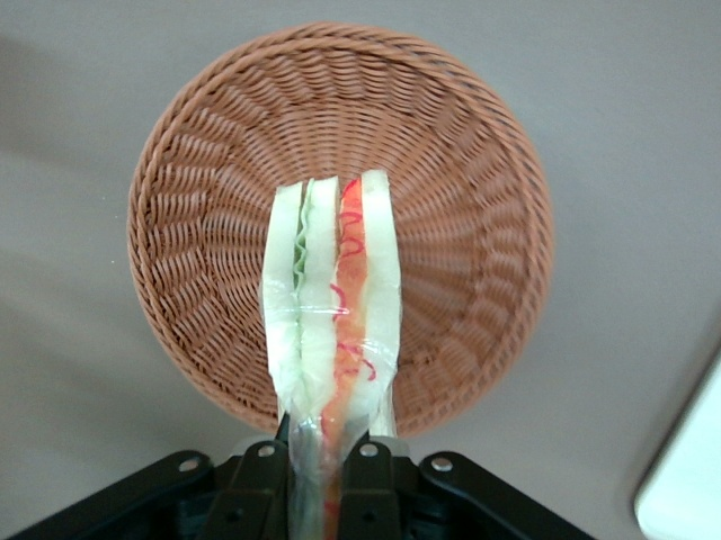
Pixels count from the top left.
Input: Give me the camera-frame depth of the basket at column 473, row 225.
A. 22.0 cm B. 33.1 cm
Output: B
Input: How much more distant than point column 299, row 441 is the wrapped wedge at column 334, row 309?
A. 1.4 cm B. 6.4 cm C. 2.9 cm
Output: C
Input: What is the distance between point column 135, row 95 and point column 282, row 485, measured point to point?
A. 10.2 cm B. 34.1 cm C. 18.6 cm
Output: B
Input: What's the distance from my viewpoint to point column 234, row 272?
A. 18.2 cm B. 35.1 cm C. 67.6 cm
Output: B
